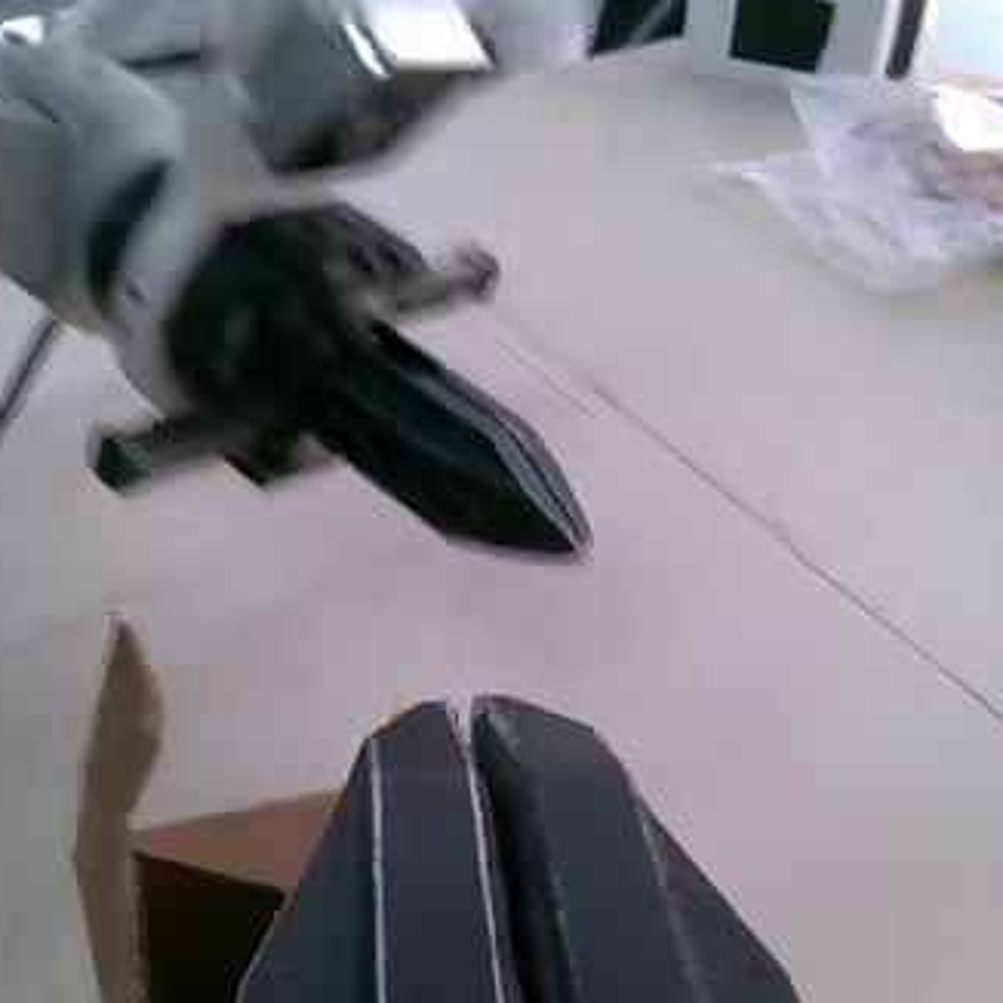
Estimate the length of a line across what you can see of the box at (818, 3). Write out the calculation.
True span ≈ 12.9 cm
Edge pixels: (690, 3), (930, 3)
Apparent span = 930 − 690 = 240 px
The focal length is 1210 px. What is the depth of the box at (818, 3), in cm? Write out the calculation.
Depth = focal length × true span / apparent span = 1210 × 12.9 / 240 = 65.0 cm
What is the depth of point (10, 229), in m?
0.291
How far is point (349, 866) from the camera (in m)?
0.071
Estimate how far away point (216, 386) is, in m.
0.270
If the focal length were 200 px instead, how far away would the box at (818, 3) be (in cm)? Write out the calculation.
Depth = focal length × true span / apparent span = 200 × 12.9 / 240 = 10.8 cm
